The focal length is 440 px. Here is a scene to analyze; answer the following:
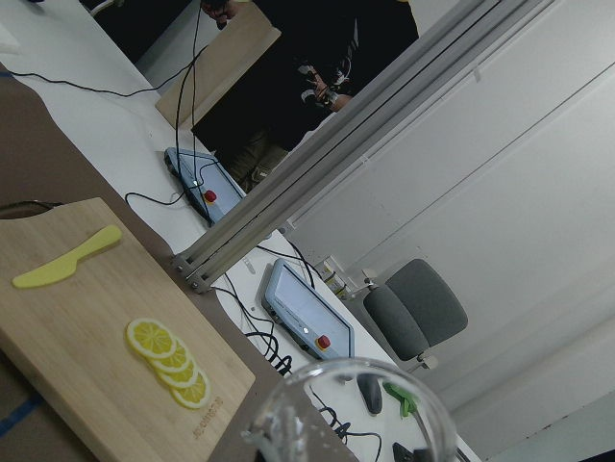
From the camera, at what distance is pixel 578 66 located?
216.4 cm

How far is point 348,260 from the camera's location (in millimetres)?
2648

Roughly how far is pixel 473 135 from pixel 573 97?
19.56 inches

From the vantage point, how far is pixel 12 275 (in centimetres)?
42.5

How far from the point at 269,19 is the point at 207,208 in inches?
20.81

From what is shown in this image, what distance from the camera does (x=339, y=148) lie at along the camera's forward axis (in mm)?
570

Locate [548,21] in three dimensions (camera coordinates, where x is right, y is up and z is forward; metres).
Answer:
(1.160, 1.006, 2.144)

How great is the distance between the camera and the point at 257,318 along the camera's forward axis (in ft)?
3.090

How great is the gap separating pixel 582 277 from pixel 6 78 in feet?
8.735

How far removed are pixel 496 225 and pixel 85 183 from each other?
2.254 metres

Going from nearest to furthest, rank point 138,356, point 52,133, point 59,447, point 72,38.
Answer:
point 59,447 → point 138,356 → point 52,133 → point 72,38

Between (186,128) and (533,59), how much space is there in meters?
1.804

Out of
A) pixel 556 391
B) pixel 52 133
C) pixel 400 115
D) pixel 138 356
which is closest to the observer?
pixel 138 356

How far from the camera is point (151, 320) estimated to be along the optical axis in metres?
0.522

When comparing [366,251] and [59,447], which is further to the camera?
[366,251]

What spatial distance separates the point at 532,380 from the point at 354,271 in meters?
1.081

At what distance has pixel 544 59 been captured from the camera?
218.5cm

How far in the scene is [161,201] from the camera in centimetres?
96.1

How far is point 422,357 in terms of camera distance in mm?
2241

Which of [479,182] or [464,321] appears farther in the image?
[479,182]

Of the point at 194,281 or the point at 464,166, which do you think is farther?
the point at 464,166

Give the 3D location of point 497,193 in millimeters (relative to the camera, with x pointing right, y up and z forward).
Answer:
(1014, 191, 2390)

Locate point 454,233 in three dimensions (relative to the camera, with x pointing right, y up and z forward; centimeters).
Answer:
(81.4, -2.2, 249.0)
